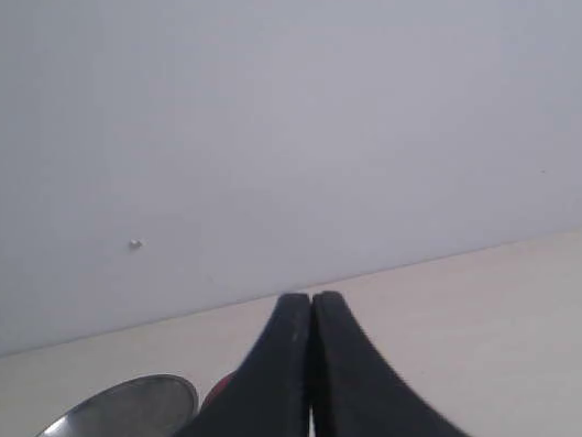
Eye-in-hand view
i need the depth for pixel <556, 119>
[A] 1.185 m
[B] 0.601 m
B
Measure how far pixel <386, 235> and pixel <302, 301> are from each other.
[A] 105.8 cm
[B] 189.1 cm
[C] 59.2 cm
C
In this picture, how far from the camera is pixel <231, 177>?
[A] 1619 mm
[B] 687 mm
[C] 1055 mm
B
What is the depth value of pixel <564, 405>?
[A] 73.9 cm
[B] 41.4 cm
B
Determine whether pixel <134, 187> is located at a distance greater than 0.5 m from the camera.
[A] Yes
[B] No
A
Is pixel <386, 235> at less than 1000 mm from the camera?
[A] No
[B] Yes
B
